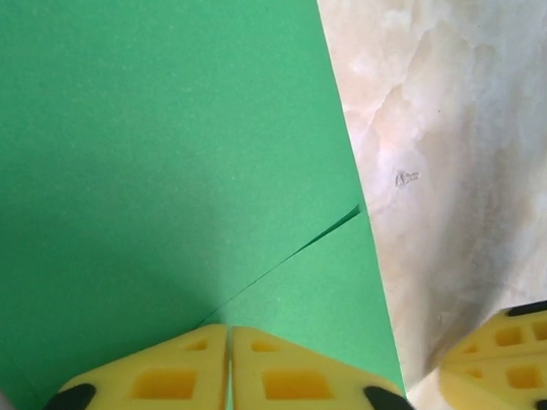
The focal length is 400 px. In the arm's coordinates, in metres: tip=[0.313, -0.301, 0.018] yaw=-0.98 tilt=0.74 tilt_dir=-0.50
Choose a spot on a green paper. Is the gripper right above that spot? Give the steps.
Green paper: at (129, 144)
Where the gripper would land: (221, 340)
Offset right in the image ~ -0.023 m
Offset up in the image ~ 0.047 m
Image right, in the arm's axes = (cos(yaw), sin(yaw)) = (cos(-0.98), sin(-0.98)) = (0.557, -0.830)
Image up, in the arm's axes = (-sin(yaw), cos(yaw)) = (0.830, 0.557)
Move = offset right * image right + offset up * image up = -0.023 * (0.557, -0.830) + 0.047 * (0.830, 0.557) = (0.026, 0.045) m
Target = tip + move = (0.313, -0.301) + (0.026, 0.045) = (0.339, -0.256) m
Length of the move = sqrt(0.026**2 + 0.045**2) = 0.052 m
Lined up (within 0.02 m)? 0.052 >= 0.02, so no
